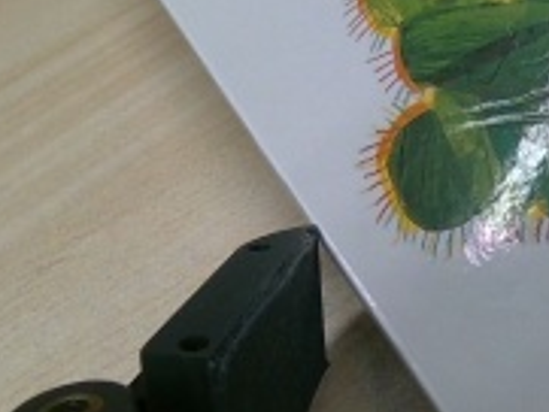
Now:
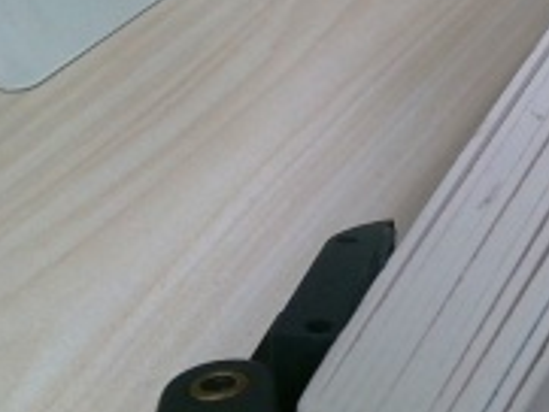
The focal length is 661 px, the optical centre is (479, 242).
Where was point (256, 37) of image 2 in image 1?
out of view
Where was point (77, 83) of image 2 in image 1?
out of view
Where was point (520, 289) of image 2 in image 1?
moved
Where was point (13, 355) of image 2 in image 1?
out of view
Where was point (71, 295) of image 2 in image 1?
out of view
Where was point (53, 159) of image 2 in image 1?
out of view
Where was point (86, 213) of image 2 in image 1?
out of view
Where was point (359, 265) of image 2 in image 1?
on the gripper
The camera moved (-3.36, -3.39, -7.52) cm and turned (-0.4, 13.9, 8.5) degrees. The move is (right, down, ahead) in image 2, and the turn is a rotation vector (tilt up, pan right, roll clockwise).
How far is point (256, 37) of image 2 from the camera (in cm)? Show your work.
Same point in image 1: out of view, so can't triangulate
Depth ~ 23.2 cm
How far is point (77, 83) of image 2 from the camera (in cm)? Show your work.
Same point in image 1: out of view, so can't triangulate
Depth ~ 21.2 cm
